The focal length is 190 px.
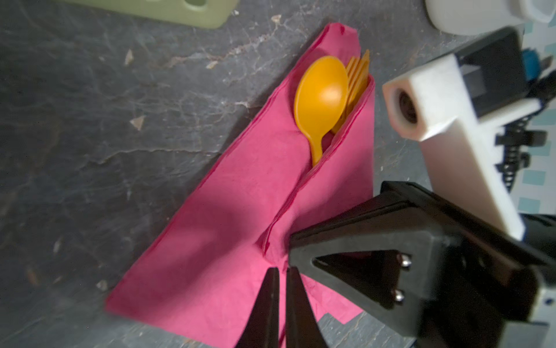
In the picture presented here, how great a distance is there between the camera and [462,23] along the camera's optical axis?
0.590 feet

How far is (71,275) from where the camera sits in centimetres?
7.9

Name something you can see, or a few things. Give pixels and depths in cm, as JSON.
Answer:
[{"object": "spoon", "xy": [321, 96], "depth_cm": 11.9}, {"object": "fork", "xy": [358, 75], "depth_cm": 13.5}]

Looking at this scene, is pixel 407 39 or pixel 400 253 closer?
pixel 400 253

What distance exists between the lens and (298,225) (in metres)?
0.13

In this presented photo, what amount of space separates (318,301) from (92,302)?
0.437 ft

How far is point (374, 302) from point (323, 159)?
84mm

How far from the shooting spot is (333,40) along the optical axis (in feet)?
0.42

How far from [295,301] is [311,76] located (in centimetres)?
10.2

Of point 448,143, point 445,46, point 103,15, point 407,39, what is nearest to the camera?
point 103,15

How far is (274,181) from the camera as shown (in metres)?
0.12

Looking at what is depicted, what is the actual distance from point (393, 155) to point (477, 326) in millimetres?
134

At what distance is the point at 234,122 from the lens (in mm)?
106

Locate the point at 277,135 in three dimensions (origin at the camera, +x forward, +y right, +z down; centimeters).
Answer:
(11.6, -0.2, -1.8)

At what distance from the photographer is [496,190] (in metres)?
0.09

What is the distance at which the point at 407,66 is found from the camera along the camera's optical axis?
0.19m

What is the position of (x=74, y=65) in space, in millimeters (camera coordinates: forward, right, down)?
(72, -78, -36)

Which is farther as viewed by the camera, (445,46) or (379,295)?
(445,46)
